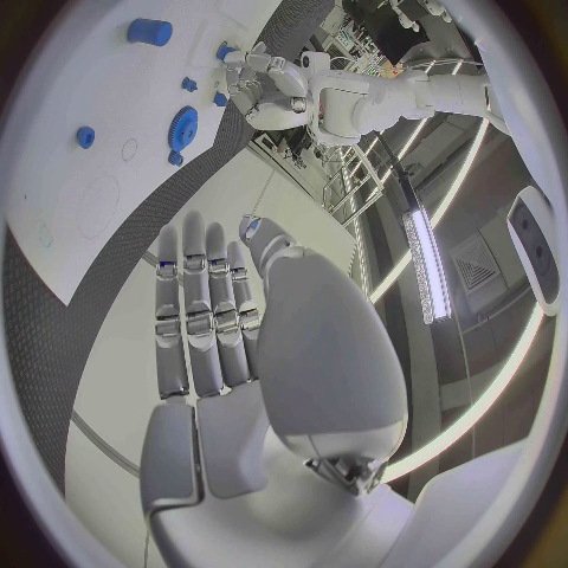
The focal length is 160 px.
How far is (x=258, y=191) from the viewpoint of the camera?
4.379 feet

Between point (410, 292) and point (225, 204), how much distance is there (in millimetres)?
2552

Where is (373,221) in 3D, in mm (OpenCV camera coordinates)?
(1789, -951, 2643)

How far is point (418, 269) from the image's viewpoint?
0.491 meters

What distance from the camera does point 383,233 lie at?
2.426m

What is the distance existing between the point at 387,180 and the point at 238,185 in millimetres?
2955

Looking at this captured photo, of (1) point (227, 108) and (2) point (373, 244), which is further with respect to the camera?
(2) point (373, 244)

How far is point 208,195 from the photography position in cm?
105.6

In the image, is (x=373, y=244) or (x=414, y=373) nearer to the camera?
(x=414, y=373)

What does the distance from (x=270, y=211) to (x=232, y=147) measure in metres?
0.823

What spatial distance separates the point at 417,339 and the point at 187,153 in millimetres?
2728

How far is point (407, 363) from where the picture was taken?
179.1 centimetres

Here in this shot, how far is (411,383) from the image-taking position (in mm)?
1670

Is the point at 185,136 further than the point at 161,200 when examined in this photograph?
No

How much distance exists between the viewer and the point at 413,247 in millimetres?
511

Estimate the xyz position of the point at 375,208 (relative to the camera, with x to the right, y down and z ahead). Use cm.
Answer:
(186.8, -117.0, 263.4)

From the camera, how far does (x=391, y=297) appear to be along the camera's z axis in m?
2.212
